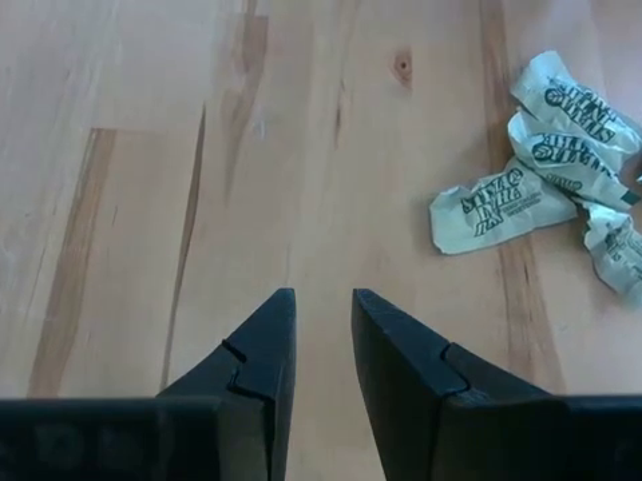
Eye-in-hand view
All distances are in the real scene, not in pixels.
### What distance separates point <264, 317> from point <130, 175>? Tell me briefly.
roughly 107 millimeters

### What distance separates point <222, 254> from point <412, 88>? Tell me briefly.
roughly 108 millimeters

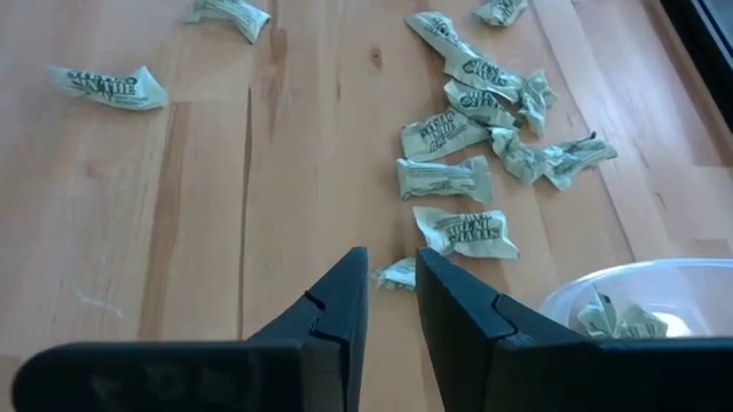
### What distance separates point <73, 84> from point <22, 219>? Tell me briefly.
roughly 74 millimeters

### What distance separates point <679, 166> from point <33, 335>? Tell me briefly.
roughly 390 millimeters

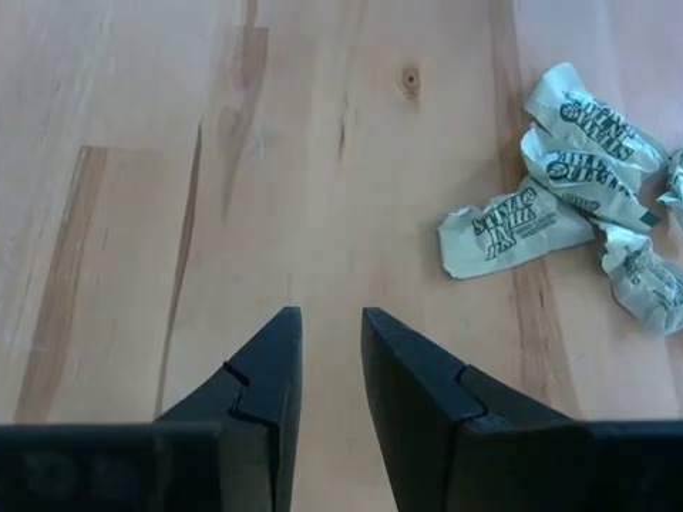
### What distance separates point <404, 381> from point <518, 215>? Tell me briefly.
roughly 116 millimeters

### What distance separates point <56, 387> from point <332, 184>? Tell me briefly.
roughly 117 millimeters

